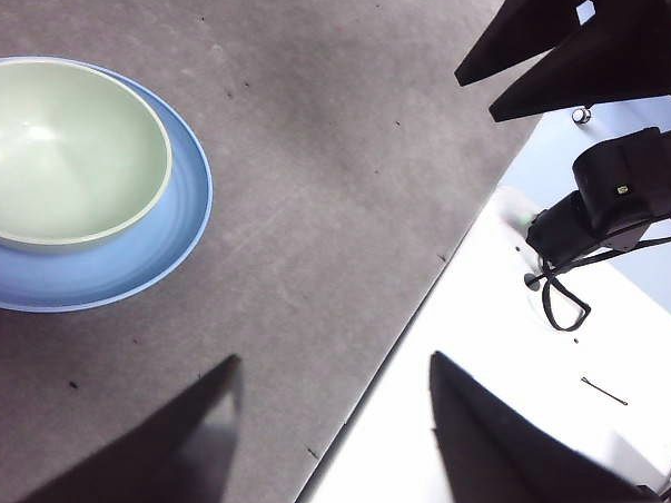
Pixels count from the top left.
What is the distance between the camera and the surface at (497,401)? Tell me briefly.

9.5 cm.

Is it the surface at (545,276) or the surface at (23,177) that's farther from the camera? Answer in a sentence.

The surface at (545,276) is the more distant one.

What distance is there between the surface at (667,362) and the surface at (23,177)? Tell me briefly.

approx 62.0 cm

Is the surface at (412,374) nearer to the point the photo was taken from than the surface at (667,362)?

yes

Checking: how far is the surface at (531,405) from my camera right now? Tell me briefly.

Somewhere near 44.4 cm.

How far back from the lens is the surface at (404,203)? Tell me briefly.

Looks like 49.4 cm.

How far are the surface at (404,203) and the surface at (412,374) from each other? Answer in a sentence.

I'd say 17.0 cm.

How long would a straight line from the surface at (531,405) to the surface at (497,401) be? Tell me briefly.

roughly 39.1 cm

